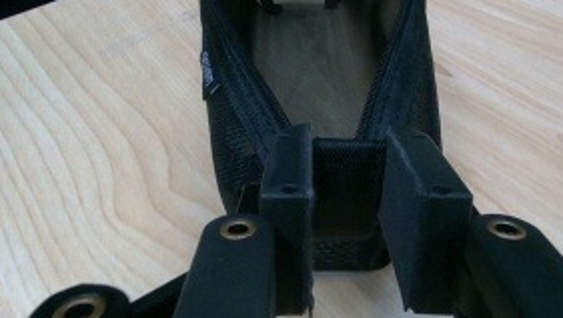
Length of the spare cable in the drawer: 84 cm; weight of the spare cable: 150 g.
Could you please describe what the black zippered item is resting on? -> The black zippered item is resting on a light wood-grain surface.
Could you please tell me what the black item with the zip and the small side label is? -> A zippered pouch
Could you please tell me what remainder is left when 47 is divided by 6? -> 5
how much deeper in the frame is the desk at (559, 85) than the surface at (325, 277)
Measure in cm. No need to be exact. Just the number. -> 7
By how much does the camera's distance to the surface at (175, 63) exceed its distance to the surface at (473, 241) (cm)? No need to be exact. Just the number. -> 19
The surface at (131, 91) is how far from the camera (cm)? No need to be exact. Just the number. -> 24
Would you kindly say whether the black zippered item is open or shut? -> Open
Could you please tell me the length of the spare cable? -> 84 cm
